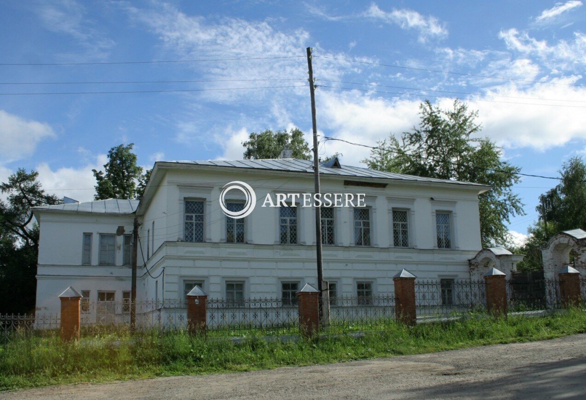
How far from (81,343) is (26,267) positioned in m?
24.8

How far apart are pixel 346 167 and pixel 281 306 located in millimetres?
7541

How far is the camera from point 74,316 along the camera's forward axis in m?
12.1

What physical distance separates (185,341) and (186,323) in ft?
3.05

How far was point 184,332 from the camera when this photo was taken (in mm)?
12312

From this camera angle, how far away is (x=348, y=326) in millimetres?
13547

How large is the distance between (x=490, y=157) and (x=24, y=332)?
2801 cm

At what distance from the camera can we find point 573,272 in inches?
633

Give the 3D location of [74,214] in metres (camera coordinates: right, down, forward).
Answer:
(-10.37, 0.68, 26.73)

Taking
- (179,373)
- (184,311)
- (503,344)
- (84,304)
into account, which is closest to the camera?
(179,373)

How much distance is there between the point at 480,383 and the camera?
8547 millimetres

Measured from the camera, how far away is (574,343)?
39.9ft

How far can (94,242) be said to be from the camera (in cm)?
2686

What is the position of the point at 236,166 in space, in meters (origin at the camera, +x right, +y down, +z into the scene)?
(-2.03, -1.19, 20.33)

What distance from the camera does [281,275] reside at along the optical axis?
67.2 feet

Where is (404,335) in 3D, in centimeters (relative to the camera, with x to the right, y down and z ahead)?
(257, 312, 1298)

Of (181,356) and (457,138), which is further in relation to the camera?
(457,138)

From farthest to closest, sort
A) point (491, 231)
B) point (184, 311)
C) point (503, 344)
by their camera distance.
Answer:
point (491, 231) → point (184, 311) → point (503, 344)

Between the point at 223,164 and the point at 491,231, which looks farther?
the point at 491,231

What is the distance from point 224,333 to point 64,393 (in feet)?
12.9

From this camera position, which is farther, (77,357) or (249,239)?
(249,239)

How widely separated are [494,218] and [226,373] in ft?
84.1

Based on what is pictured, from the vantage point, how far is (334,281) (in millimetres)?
21188
